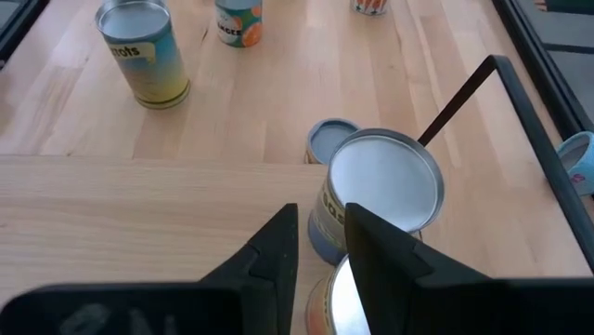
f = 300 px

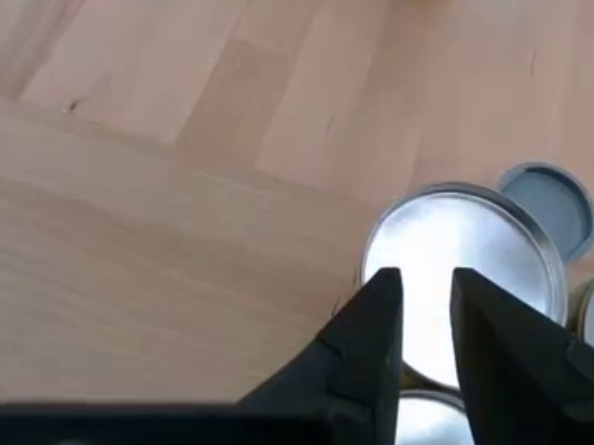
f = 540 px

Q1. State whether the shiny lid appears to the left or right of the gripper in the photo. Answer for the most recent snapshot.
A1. Right

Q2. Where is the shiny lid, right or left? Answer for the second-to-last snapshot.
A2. Left

